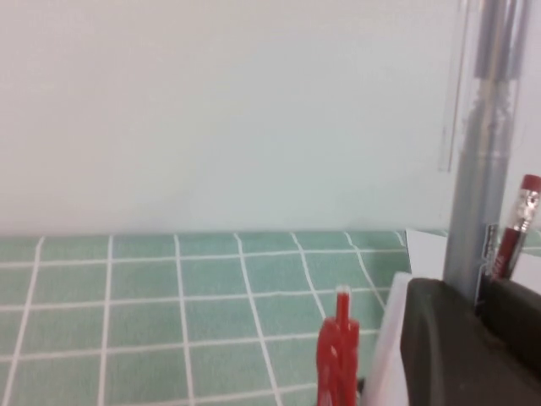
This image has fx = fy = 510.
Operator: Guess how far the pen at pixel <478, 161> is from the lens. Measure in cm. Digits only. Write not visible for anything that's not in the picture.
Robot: 10.4
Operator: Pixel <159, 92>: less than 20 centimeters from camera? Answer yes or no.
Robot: no
